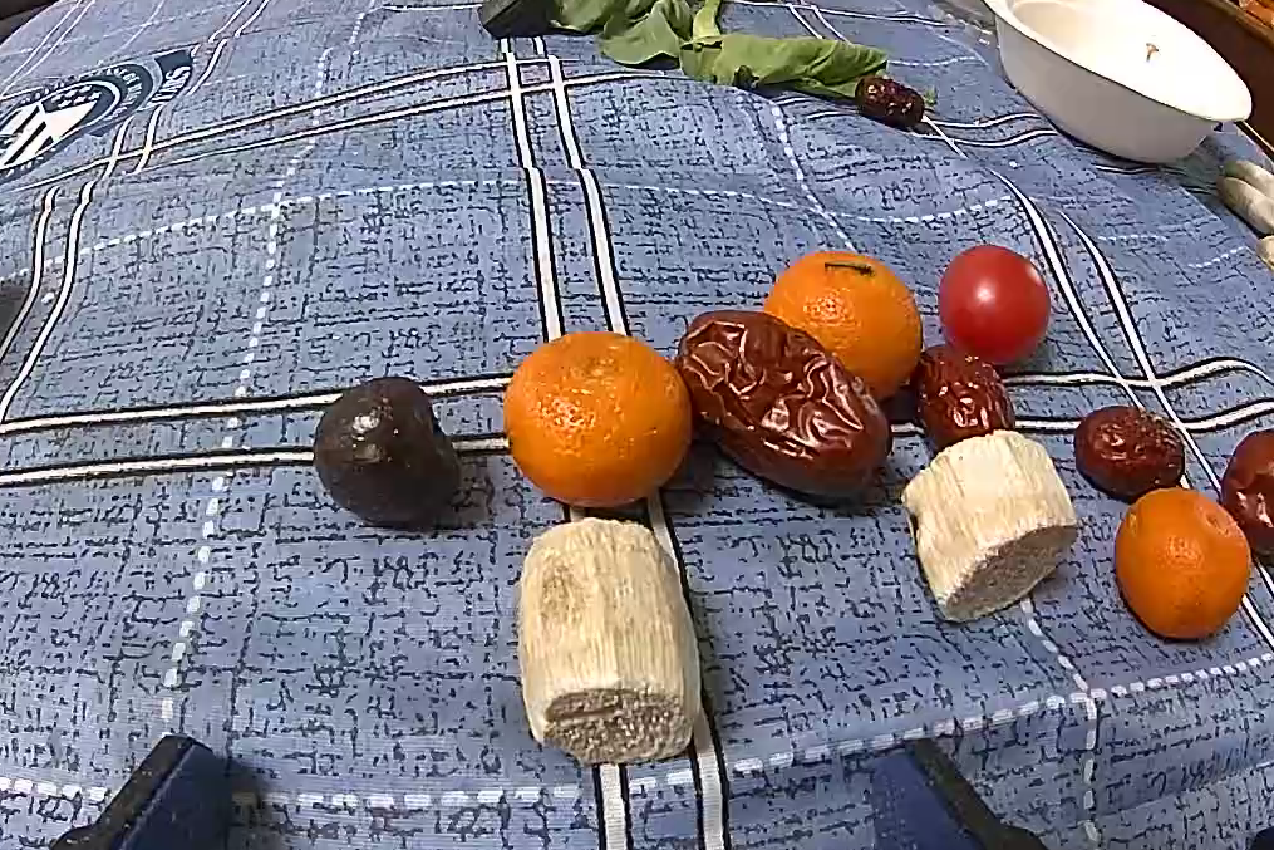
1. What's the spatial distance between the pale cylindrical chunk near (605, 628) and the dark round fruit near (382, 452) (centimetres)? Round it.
5 cm
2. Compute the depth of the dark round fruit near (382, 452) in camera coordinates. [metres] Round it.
0.13 m
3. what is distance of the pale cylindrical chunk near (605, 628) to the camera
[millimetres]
99 mm
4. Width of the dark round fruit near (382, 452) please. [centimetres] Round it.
2 cm
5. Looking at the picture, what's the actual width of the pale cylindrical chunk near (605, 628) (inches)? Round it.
1 in
